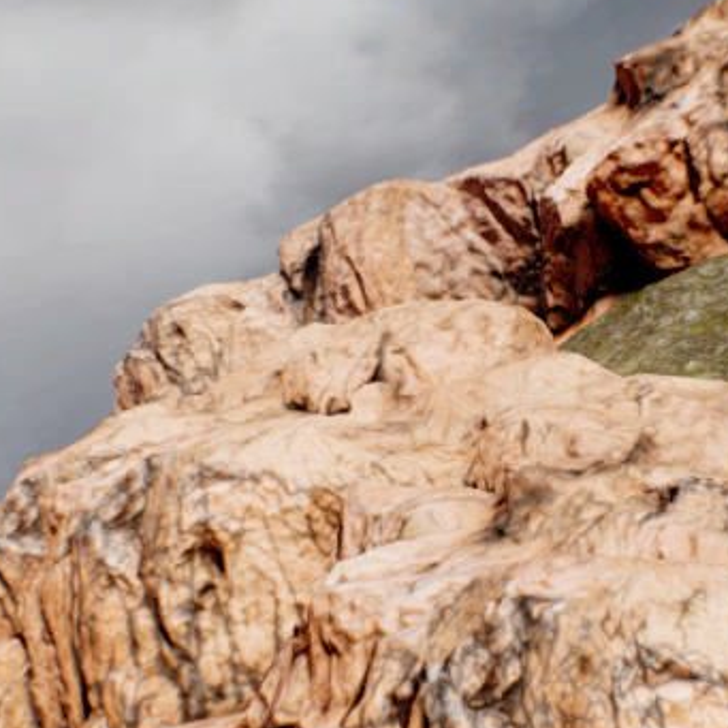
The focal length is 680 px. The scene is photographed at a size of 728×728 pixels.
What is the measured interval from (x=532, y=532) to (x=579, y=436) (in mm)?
6949

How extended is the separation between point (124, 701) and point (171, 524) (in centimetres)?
810

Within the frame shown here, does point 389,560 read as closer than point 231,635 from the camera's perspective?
Yes

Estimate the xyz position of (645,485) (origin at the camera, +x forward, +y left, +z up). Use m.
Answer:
(25.49, -11.13, -4.79)

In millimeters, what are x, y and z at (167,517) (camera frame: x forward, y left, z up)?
(37074, 9463, -7673)

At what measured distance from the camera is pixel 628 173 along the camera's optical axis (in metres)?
51.4

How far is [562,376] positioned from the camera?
39674mm

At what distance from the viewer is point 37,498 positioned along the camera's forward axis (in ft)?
172

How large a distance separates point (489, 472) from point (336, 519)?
8449 millimetres

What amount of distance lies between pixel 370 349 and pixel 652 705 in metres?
40.9

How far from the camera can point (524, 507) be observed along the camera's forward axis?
27.6 metres

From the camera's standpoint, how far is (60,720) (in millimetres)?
40935

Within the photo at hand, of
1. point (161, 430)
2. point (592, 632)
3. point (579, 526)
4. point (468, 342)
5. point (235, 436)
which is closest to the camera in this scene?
point (592, 632)

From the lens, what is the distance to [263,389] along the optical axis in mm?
59987

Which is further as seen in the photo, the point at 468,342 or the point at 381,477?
the point at 468,342

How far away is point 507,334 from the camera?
49928 mm

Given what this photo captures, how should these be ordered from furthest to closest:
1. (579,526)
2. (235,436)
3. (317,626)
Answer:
(235,436) → (579,526) → (317,626)

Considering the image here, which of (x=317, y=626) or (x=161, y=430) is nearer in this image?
(x=317, y=626)

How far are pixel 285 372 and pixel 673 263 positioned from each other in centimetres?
3179

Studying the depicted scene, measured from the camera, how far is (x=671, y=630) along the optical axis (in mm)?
14859

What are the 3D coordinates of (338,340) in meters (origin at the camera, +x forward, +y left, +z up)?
(55.93, 1.61, 1.96)

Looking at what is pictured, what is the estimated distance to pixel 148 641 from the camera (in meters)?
35.8

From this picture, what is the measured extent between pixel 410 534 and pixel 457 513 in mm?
2355
